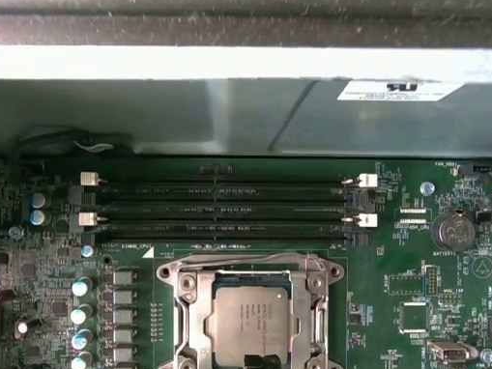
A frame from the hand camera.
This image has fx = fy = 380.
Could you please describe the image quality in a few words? Slightly soft, with fine details blurred
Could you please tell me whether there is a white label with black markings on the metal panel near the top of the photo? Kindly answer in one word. Yes
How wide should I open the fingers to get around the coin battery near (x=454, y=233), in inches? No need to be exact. The coin battery near (x=454, y=233): about 1 inch.
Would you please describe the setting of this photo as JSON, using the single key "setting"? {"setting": "inside a metal computer or server chassis"}
